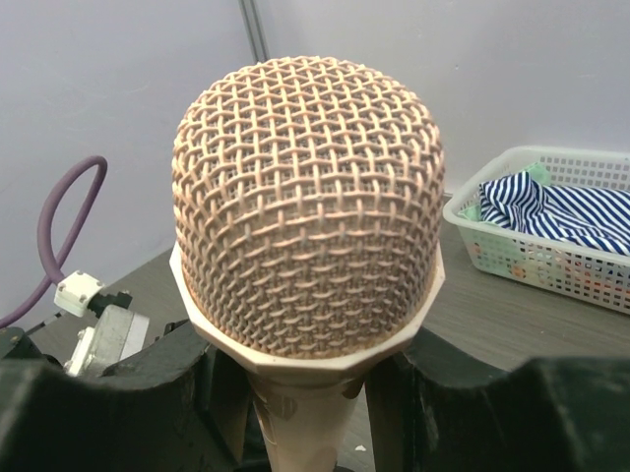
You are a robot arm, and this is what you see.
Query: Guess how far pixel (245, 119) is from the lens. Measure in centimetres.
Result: It's about 6.1 centimetres away.
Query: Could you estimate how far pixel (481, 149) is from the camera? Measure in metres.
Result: 0.775 metres.
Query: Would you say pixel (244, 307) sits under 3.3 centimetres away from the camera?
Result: nope
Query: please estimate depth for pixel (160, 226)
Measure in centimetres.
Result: 93.3 centimetres, roughly.
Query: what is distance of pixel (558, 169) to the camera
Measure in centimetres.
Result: Roughly 66.9 centimetres.
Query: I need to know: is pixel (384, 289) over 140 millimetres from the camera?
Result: nope
